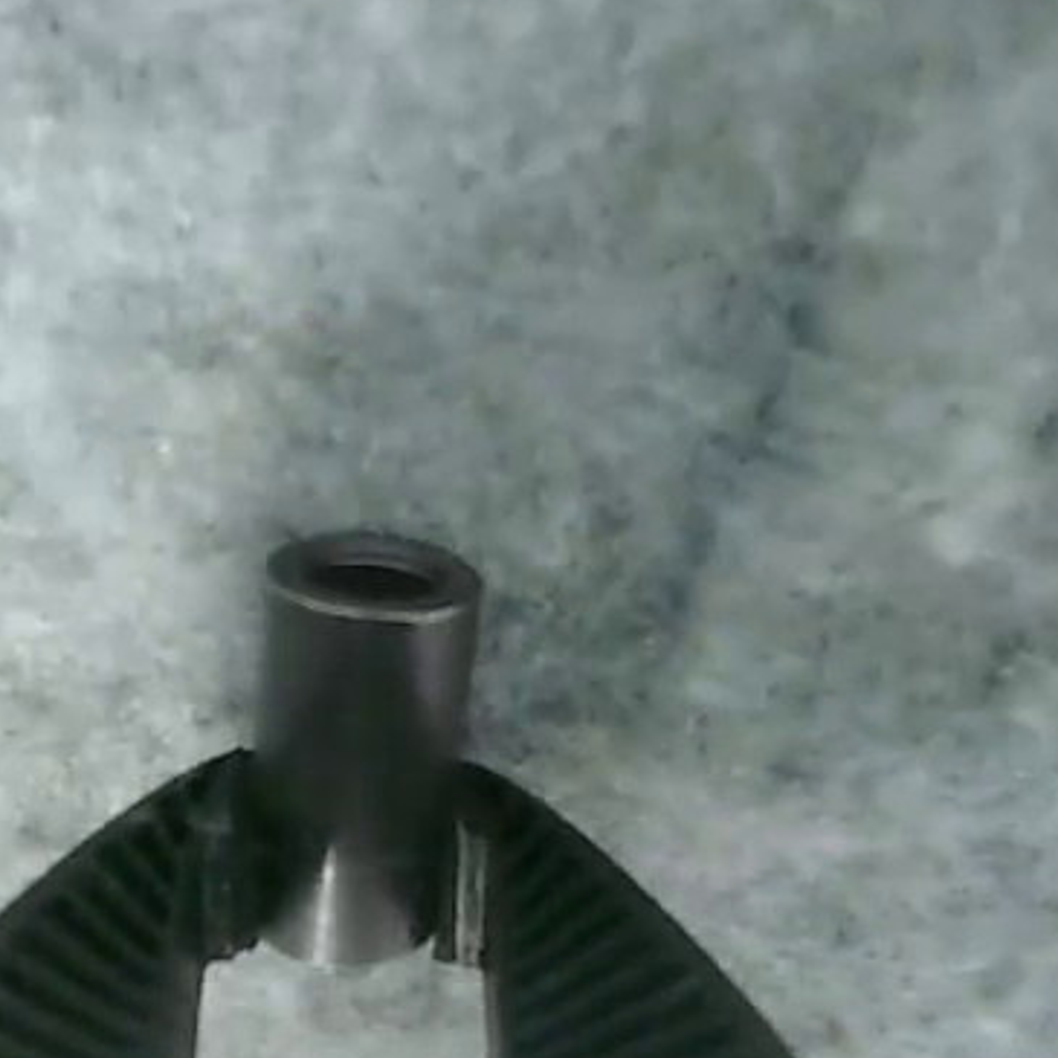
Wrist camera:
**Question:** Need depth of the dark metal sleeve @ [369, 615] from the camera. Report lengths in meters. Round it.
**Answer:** I'd say 0.10 m.

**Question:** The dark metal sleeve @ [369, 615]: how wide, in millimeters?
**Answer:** Around 17 mm across.

